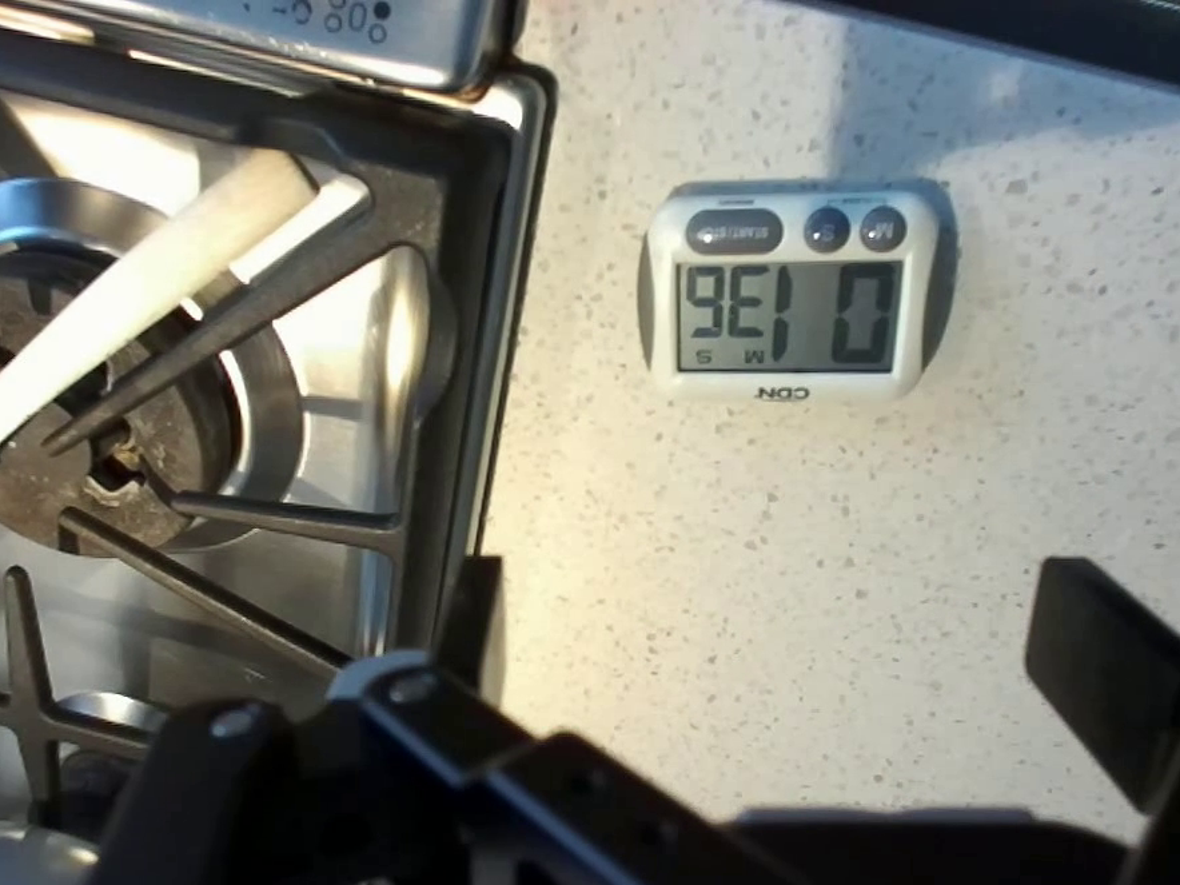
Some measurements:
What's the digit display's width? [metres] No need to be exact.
0.03 meters
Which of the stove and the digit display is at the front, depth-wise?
the digit display
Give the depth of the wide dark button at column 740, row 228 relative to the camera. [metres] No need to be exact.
0.27 meters
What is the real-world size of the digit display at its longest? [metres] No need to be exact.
0.06 meters
